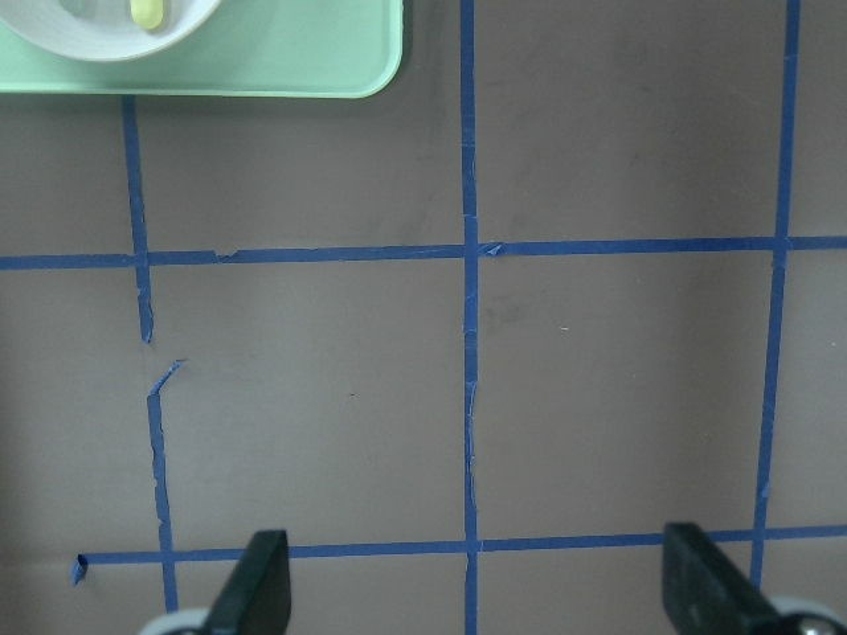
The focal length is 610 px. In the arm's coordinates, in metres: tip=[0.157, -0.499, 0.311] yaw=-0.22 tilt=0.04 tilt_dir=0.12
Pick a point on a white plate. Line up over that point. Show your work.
White plate: pixel (81, 29)
Spot straight below the gripper: (430, 357)
Gap right in the image ≈ -0.236 m
Gap up in the image ≈ 0.240 m
Image right, in the arm's axes = (cos(yaw), sin(yaw)) = (cos(-0.22), sin(-0.22)) = (0.976, -0.218)
Image up, in the arm's axes = (-sin(yaw), cos(yaw)) = (0.218, 0.976)
Move = gap right × image right + gap up × image up = -0.236 × (0.976, -0.218) + 0.240 × (0.218, 0.976) = (-0.178, 0.286) m
Goal = tip + move = (0.157, -0.499) + (-0.178, 0.286) = (-0.021, -0.213) m
Distance to move = √((-0.178)² + 0.286²) = 0.337 m
Lined up before moving (within 0.02 m)? 0.337 ≥ 0.02, so no
